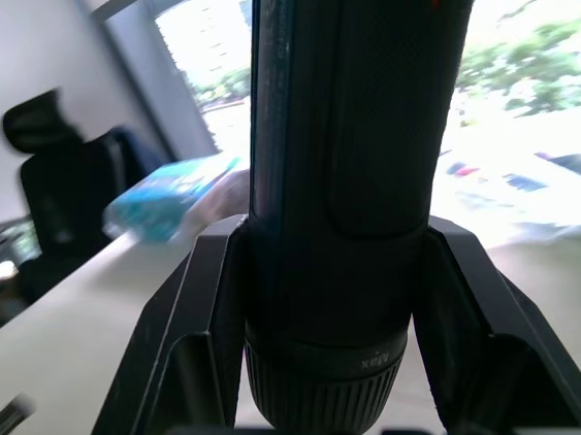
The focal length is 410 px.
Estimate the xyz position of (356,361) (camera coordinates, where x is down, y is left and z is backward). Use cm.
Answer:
(2.8, -1.3, -8.0)

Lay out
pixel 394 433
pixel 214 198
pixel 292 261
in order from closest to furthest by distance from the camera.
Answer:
pixel 394 433 → pixel 292 261 → pixel 214 198

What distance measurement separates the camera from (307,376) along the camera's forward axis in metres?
0.081

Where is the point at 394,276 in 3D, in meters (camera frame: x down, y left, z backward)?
(0.011, -0.019, -0.074)

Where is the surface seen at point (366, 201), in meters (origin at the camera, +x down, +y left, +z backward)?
(-0.003, -0.013, -0.067)

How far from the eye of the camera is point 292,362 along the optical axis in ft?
0.266

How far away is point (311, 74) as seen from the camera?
0.060 meters

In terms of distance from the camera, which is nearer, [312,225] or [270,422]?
[312,225]

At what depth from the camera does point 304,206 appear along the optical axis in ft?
0.221

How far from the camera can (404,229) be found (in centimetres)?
7.1

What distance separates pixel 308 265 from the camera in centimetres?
7.1

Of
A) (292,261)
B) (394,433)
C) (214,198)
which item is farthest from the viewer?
(214,198)

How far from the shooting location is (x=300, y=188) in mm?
66

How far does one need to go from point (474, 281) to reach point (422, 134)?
1.00 inches

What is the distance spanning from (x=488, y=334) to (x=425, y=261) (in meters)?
0.021

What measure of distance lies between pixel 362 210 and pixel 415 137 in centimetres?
1.4

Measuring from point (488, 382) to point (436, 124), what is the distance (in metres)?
0.042

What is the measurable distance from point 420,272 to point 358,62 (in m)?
0.042

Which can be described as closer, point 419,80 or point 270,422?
point 419,80

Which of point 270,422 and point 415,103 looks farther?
point 270,422

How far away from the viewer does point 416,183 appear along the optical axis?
68 mm

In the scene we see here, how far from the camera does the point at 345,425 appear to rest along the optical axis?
8.9 cm

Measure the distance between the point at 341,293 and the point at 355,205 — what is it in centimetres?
1.7
